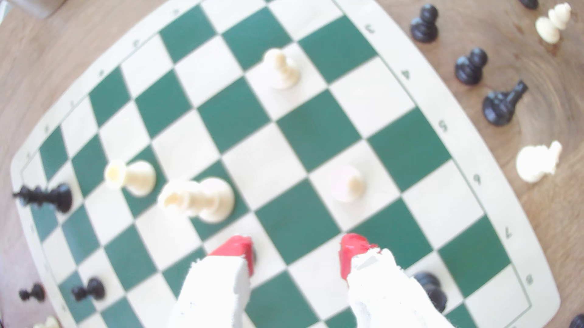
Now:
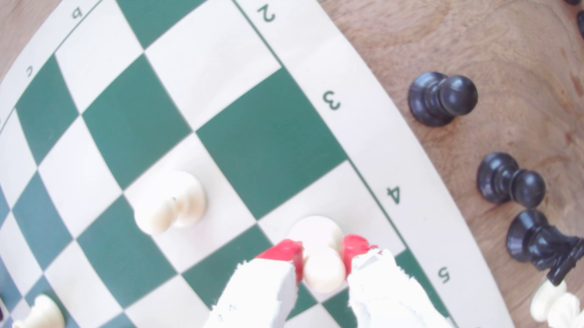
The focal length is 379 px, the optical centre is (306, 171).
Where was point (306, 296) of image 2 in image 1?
[356, 133]
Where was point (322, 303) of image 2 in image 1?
[366, 139]
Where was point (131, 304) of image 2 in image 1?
[230, 150]
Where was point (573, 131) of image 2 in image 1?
[519, 53]
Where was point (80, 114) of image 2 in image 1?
[219, 34]
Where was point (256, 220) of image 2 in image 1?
[328, 86]
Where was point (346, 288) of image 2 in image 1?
[381, 129]
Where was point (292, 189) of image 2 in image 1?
[349, 70]
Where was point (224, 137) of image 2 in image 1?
[313, 44]
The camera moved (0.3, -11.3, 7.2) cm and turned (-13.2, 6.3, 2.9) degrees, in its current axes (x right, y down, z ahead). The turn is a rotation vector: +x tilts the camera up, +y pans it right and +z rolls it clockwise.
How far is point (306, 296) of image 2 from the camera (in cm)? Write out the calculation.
Match in image 1: (356, 133)
Lens distortion: too large to triangulate
Depth by eye: about 12.7 cm
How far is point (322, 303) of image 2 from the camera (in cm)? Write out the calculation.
Match in image 1: (366, 139)
Lens distortion: too large to triangulate
Depth by eye: about 12.7 cm
